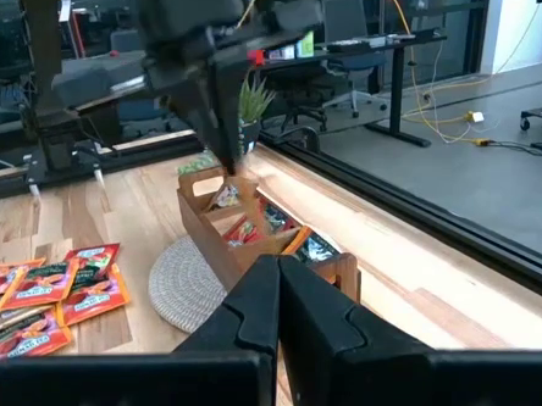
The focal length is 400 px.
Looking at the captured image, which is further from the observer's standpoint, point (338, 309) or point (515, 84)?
point (515, 84)

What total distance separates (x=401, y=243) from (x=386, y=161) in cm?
265.3

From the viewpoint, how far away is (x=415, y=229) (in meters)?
0.450

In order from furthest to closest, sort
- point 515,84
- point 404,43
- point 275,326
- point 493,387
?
point 515,84, point 404,43, point 275,326, point 493,387

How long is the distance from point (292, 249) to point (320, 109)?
350.0cm

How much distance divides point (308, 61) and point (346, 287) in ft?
8.084

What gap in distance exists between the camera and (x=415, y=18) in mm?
4773

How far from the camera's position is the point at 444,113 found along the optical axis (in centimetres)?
386.2

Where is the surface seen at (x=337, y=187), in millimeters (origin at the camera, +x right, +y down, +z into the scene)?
(94, -23, 571)

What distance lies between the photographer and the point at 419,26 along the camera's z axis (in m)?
4.844

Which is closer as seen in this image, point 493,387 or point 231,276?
point 493,387

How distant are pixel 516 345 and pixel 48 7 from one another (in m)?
0.597

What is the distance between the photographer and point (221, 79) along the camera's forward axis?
0.258 meters

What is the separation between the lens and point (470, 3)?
4.951 metres

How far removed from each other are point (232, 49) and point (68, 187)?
52.1 cm

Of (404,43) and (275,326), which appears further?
(404,43)

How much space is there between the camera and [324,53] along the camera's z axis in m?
2.575

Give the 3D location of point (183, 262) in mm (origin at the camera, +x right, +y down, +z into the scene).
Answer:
(-93, 64, 414)

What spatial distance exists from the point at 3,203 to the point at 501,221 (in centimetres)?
219.9

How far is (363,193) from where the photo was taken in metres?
0.537

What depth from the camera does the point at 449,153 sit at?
2997 millimetres

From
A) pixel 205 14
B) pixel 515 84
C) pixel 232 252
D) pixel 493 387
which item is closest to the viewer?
pixel 493 387

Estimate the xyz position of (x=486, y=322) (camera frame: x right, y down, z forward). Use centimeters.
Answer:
(16.8, 9.4, 31.8)
